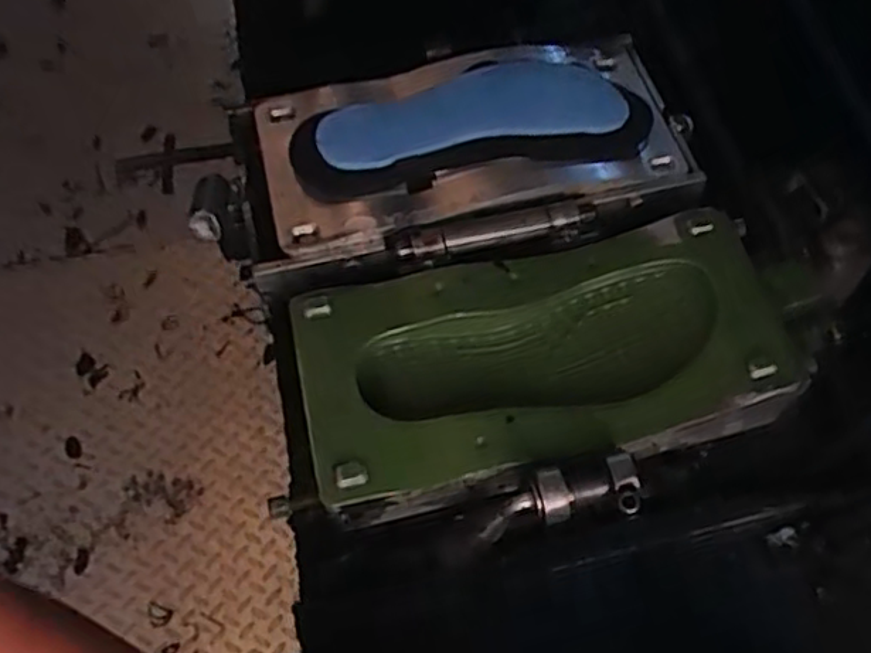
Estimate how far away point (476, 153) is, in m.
0.618
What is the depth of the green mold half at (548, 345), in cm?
57.9
